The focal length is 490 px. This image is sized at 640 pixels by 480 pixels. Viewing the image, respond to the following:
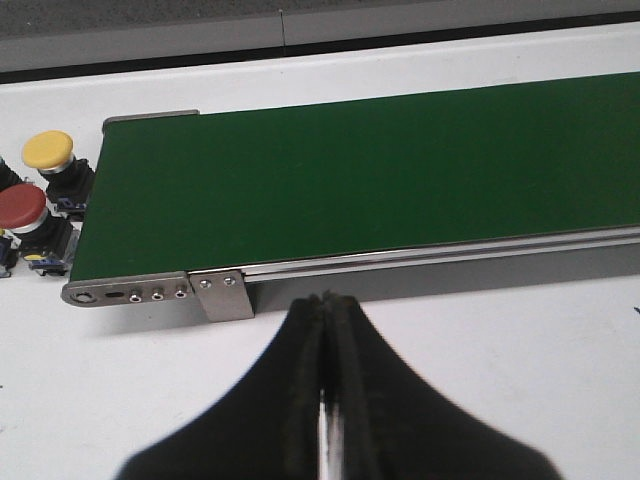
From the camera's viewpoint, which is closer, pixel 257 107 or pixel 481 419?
pixel 481 419

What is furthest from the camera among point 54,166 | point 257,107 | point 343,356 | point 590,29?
point 590,29

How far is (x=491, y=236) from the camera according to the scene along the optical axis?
32.2cm

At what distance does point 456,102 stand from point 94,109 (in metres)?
0.36

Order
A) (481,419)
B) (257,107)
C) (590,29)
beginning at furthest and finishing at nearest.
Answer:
1. (590,29)
2. (257,107)
3. (481,419)

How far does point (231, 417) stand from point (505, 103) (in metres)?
0.39

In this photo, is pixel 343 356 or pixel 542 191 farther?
pixel 542 191

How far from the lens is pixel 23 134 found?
0.49 metres

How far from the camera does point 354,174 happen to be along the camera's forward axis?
36.0cm

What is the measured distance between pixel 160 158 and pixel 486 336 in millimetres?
276

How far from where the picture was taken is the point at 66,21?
498 millimetres

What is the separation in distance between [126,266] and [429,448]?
11.53 inches

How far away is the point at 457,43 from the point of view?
562 mm

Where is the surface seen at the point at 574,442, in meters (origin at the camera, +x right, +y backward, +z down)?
(0.159, -0.311, 0.141)

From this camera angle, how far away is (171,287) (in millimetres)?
318

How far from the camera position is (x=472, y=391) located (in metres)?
0.33

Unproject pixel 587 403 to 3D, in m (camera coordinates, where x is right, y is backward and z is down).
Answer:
(0.175, -0.324, 0.122)

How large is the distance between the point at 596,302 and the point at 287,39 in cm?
40.3

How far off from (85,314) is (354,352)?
34.5 cm

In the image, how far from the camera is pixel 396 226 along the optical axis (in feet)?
1.08

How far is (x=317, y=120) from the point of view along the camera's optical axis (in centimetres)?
39.5

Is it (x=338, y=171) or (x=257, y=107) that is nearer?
(x=338, y=171)

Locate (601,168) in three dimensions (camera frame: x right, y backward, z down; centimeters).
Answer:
(20.0, -35.3, -3.5)
